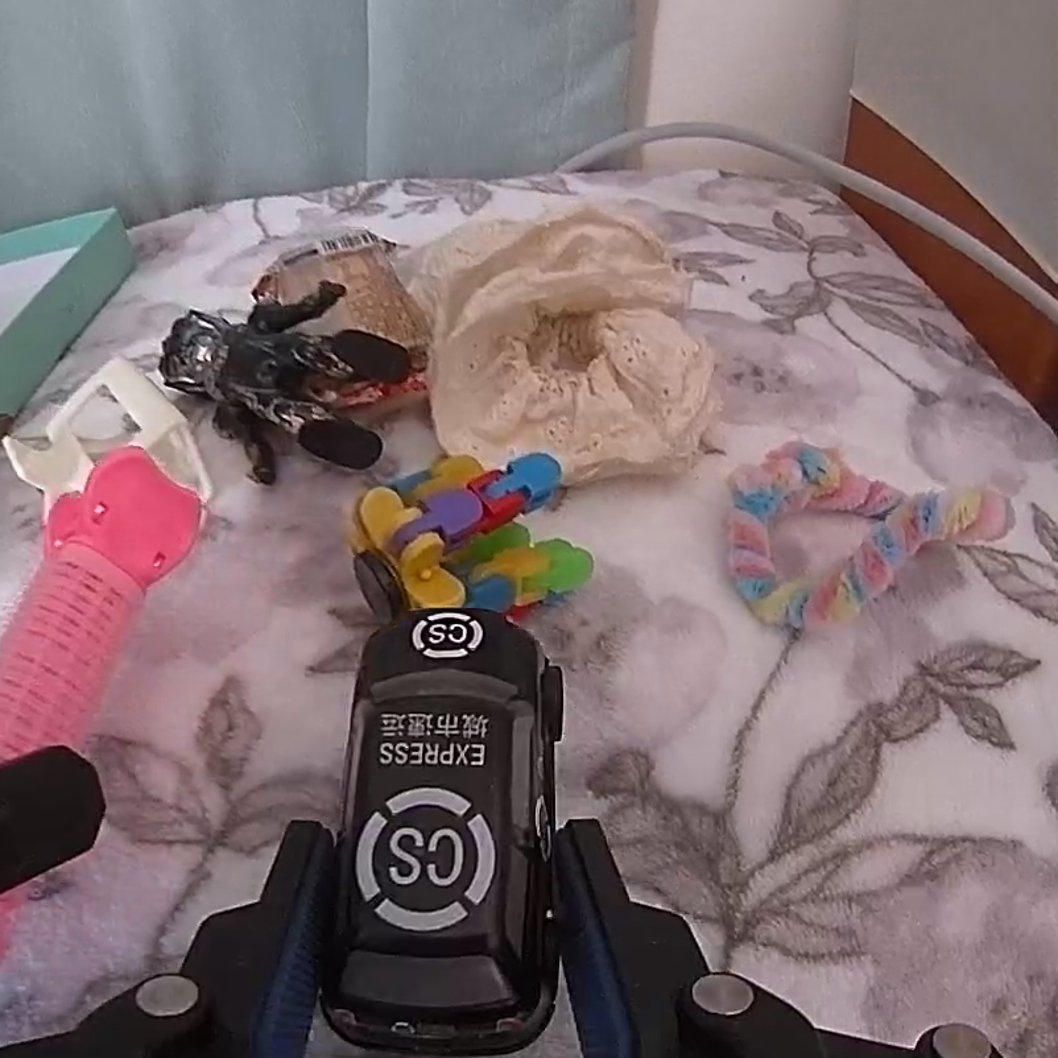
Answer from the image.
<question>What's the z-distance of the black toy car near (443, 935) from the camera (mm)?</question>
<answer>92 mm</answer>
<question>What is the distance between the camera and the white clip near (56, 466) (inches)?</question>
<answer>8.1 in</answer>
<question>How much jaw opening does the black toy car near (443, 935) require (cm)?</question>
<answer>2.8 cm</answer>
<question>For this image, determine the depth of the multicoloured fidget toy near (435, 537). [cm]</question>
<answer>15.3 cm</answer>
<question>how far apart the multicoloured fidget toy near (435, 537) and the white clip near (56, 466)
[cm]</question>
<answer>12.0 cm</answer>
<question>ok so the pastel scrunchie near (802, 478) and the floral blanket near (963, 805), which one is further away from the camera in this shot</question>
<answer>the pastel scrunchie</answer>
